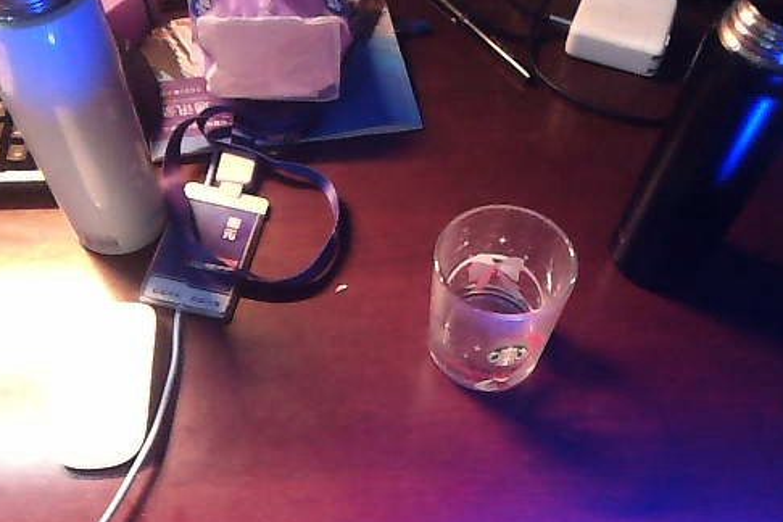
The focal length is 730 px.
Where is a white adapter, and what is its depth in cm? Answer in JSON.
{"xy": [621, 28], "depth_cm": 60.5}
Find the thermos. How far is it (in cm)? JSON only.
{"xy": [717, 131], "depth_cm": 39.3}
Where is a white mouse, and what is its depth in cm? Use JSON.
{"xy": [105, 387], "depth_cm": 44.8}
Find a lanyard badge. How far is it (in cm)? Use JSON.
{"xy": [211, 244], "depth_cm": 50.6}
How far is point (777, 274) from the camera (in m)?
0.52
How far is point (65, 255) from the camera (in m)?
0.50
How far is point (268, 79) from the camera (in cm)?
53.0
